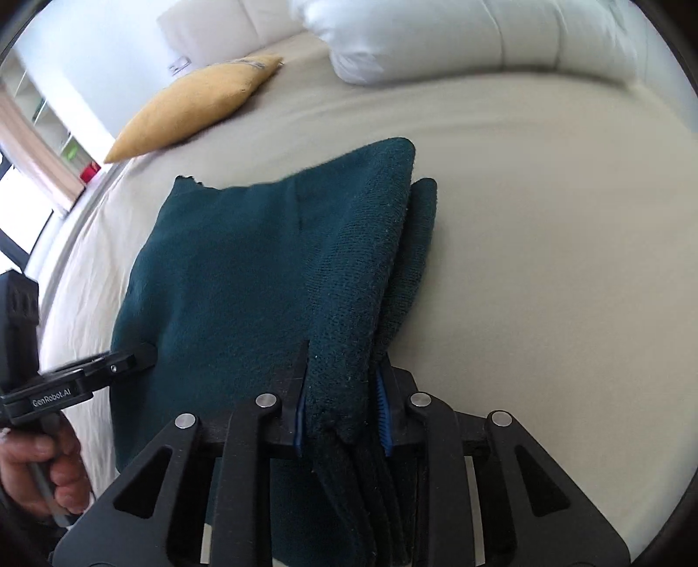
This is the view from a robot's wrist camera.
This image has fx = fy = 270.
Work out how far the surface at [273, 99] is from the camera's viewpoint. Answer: Roughly 44.2cm.
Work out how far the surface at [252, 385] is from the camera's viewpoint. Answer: Roughly 14.8cm.
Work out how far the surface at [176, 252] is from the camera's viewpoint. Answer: Roughly 20.7cm.
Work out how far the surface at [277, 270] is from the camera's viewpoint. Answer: Roughly 18.1cm.
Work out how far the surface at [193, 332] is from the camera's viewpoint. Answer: Roughly 17.3cm.
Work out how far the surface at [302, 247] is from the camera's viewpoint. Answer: Roughly 18.5cm.
